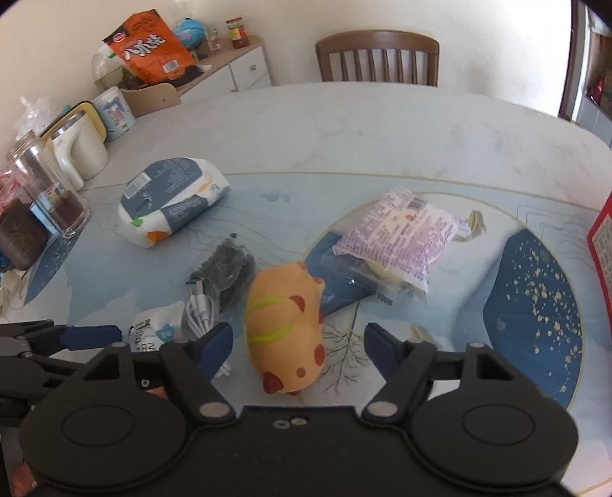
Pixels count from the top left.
Prompt: If a divider is placed between the plush toy and the white kettle, on which side of it in the image does the plush toy end up, left or right?
Response: right

Prompt: Would the white kettle need a longer hook than the plush toy to pull it in to the camera?
Response: yes

Prompt: If a torch held at the camera lights two identical objects, which ends up lit more weakly, the plush toy or the white kettle?
Response: the white kettle

Prompt: If the arm must stay on the far side of the plush toy from the white kettle, which side of the plush toy should it be on, left or right?
Response: right

Prompt: If the photo were rotated 90 degrees clockwise, which would be further left: the plush toy or the white kettle?
Response: the plush toy

